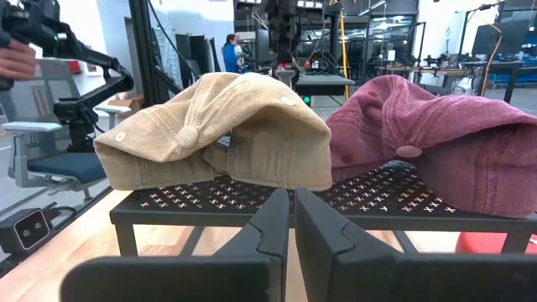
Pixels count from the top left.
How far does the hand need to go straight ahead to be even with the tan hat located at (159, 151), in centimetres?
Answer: I'd say 10.3 centimetres.
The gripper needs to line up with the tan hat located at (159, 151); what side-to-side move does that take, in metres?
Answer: 0.094 metres to the left to line up with the tan hat located at (159, 151).
